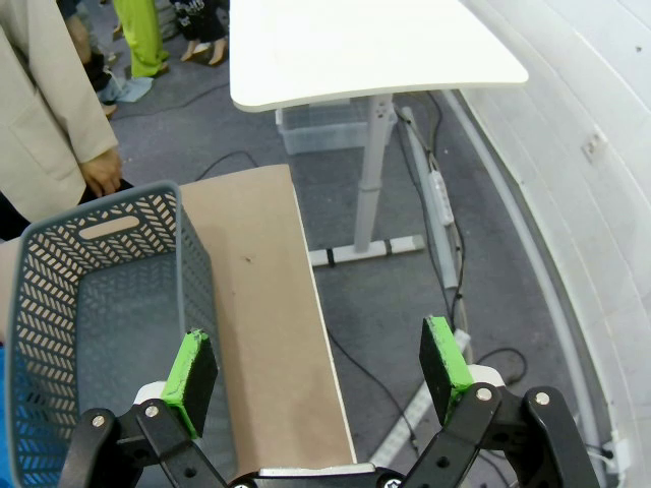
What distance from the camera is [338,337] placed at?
1281 millimetres

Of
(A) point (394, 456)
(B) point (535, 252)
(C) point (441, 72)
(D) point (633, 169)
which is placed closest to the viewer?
(C) point (441, 72)

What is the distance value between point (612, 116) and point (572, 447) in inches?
47.38

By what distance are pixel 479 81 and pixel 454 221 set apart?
3.018 ft

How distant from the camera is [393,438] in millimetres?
1088

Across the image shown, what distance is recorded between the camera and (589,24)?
76.8 cm

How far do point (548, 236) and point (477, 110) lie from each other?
0.753m

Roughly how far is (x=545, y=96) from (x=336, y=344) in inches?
47.41

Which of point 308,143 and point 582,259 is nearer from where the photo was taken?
point 582,259

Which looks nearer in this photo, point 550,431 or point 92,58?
point 550,431

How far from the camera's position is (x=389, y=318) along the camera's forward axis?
1.308 meters

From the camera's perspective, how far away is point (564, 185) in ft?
3.874

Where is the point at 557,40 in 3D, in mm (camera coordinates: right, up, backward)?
(794, 726, -942)

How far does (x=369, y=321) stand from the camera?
130.4 cm

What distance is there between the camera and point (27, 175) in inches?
20.90

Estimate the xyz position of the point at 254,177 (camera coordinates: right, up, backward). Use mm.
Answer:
(-99, 104, -504)

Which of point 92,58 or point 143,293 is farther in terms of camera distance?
point 92,58

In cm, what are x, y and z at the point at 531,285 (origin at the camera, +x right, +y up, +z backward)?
(84.0, -13.5, -135.7)

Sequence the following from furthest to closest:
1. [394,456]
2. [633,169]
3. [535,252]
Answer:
[535,252] > [394,456] > [633,169]

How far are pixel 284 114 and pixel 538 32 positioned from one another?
1147mm

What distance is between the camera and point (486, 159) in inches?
64.48

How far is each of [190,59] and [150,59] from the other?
26.0cm

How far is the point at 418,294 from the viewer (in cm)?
134.6
